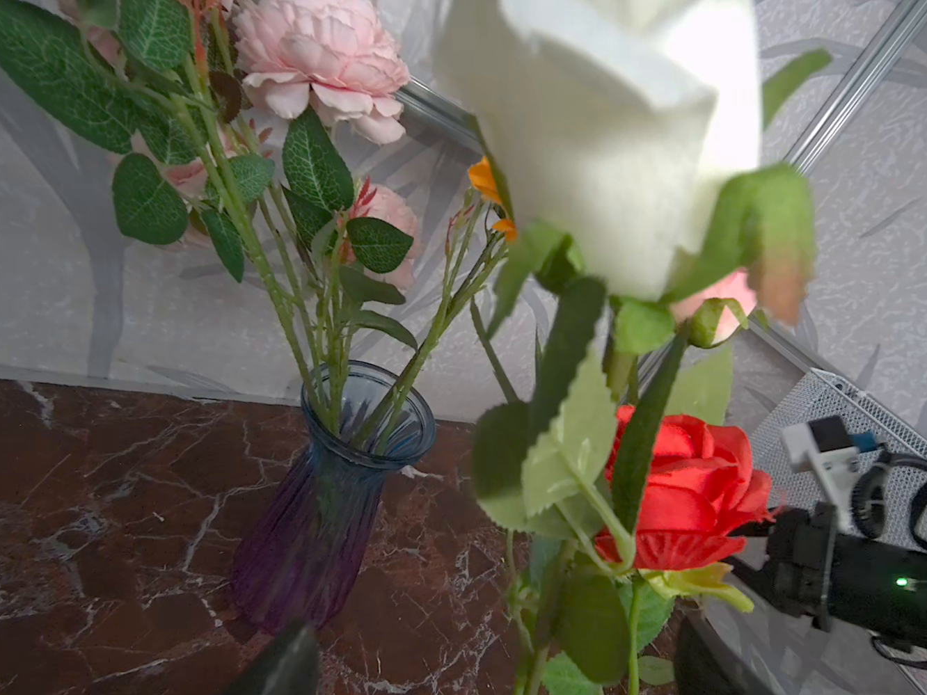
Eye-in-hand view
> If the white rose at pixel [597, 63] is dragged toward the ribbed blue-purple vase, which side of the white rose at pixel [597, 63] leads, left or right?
left
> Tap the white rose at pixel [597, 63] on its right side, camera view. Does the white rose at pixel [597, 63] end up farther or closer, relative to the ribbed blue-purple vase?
closer
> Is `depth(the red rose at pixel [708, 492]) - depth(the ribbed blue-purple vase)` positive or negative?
negative
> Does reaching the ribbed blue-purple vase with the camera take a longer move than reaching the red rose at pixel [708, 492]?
yes
